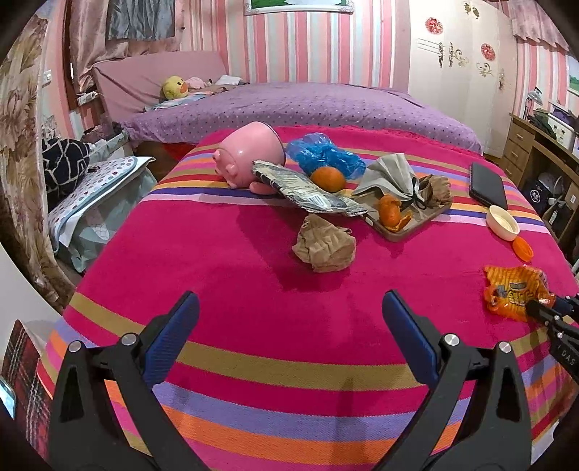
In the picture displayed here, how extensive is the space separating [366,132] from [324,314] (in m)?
0.366

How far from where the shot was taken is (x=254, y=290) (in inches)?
6.57

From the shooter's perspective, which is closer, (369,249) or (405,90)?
(369,249)

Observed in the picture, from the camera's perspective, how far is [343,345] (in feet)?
0.433

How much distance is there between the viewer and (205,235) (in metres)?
0.214

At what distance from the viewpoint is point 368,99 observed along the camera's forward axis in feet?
3.478

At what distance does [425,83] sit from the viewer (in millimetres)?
1596

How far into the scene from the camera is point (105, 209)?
0.447m

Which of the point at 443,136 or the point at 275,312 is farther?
the point at 443,136

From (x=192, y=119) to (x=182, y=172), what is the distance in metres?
0.870

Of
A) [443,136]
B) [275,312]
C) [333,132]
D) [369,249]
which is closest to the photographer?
[275,312]

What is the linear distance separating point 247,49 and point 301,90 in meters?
1.614

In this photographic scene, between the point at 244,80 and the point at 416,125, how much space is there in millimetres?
2494

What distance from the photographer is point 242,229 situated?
0.220 m

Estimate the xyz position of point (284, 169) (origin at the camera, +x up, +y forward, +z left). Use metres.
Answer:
(0.069, 0.248, 0.005)

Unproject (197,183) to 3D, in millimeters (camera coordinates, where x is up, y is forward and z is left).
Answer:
(66, 292, 129)

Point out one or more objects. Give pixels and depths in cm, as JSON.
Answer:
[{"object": "tipped pink piggy bank", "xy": [250, 158], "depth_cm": 24.7}, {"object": "grey cloth", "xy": [389, 176], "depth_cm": 25.3}, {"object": "crumpled brown paper ball", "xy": [324, 246], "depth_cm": 16.5}, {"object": "blue plastic bag", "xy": [326, 154], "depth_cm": 25.5}, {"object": "flattened silver foil packet", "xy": [308, 190], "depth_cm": 21.1}, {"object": "whole tangerine", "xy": [328, 178], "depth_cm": 23.5}]

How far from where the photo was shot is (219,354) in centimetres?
12.7
